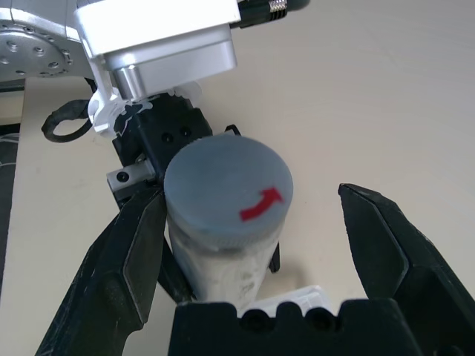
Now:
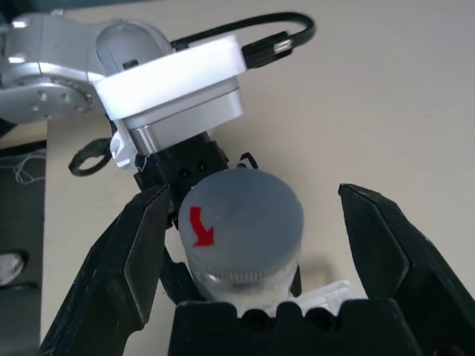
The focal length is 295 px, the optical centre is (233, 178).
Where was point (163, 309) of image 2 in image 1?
hidden
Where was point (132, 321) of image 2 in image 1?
on the gripper
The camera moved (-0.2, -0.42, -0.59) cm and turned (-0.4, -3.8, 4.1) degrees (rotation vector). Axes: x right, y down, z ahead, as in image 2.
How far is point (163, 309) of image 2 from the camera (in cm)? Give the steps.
In image 1: hidden, so can't triangulate
Depth by eye ≈ 26.3 cm
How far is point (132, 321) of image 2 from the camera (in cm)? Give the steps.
In image 1: it moves with the camera, so can't triangulate
Depth by eye ≈ 8.3 cm
